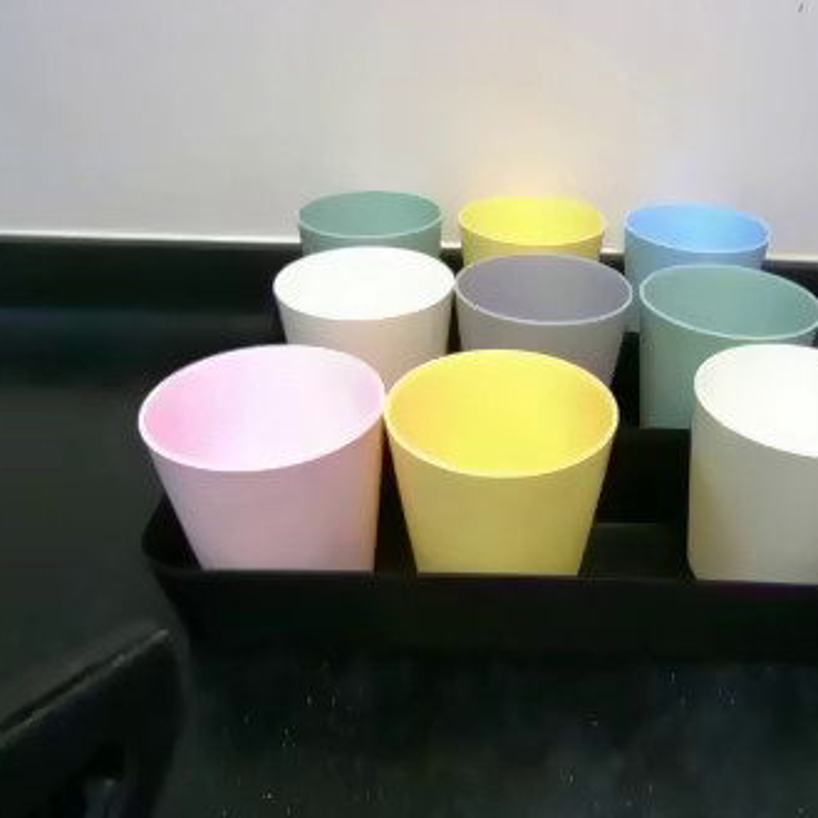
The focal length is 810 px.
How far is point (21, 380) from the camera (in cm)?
42.8
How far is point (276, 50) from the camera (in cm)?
41.8
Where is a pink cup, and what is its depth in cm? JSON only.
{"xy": [259, 417], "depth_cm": 29.0}
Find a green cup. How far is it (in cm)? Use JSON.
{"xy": [717, 306], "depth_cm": 36.5}
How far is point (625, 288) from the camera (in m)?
0.348
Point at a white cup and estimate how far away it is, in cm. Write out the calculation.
Position in the image: (804, 417)
Edge pixels: (799, 580), (810, 348)
Apparent size = √((810 - 799)² + (580 - 348)²) = 232 px
Actual size ≈ 8.4 cm
Depth = focal length · actual size / apparent size = 810 · 8.4 / 232 = 29.3 cm
